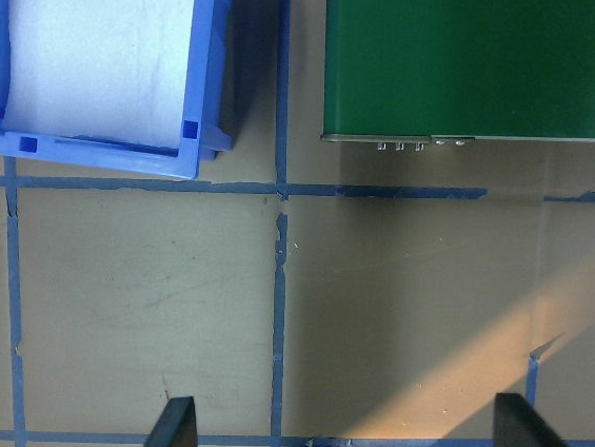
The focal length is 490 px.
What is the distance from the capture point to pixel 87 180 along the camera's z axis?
0.438 meters

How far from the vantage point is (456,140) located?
36.6cm

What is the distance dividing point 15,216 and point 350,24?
0.334 metres

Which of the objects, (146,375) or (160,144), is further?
(146,375)

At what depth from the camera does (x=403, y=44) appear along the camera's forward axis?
0.355 metres

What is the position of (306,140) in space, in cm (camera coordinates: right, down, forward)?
(0.8, -7.4, 43.6)

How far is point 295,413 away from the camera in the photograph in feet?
1.510

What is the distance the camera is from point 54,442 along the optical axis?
463 mm

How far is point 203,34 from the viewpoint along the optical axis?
0.295 m

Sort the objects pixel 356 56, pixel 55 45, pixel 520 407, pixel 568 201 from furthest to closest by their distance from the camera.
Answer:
pixel 568 201
pixel 55 45
pixel 356 56
pixel 520 407

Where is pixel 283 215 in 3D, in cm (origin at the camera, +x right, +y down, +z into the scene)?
(-1.2, -0.7, 44.2)

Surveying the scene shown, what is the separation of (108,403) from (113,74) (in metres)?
0.298

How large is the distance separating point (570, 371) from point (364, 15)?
1.226ft

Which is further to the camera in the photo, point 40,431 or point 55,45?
point 40,431

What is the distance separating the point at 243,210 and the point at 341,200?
89 millimetres

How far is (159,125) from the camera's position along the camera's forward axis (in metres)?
0.401

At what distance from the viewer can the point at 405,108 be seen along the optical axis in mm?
358

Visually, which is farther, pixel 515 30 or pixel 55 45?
pixel 55 45

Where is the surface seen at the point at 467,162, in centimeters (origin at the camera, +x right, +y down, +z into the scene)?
(15.2, -5.4, 43.8)

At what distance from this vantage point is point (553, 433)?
11.8cm

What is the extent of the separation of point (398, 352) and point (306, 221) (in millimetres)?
150

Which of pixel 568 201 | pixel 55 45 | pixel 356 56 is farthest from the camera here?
pixel 568 201

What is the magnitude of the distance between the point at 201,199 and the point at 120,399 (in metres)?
0.204
